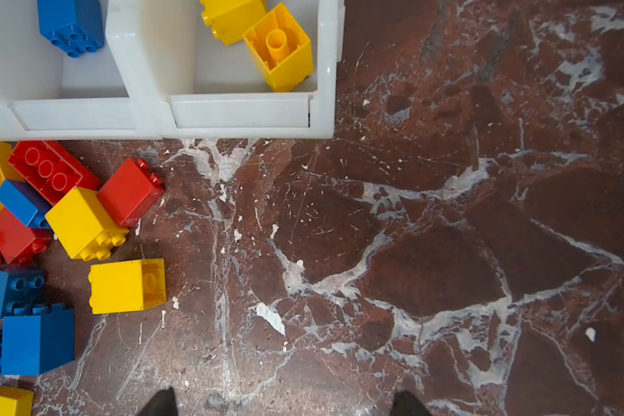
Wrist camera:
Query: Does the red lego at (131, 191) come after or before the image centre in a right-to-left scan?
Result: After.
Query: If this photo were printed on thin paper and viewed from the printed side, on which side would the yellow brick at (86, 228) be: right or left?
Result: Left.
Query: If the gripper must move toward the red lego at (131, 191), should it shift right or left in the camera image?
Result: Left.
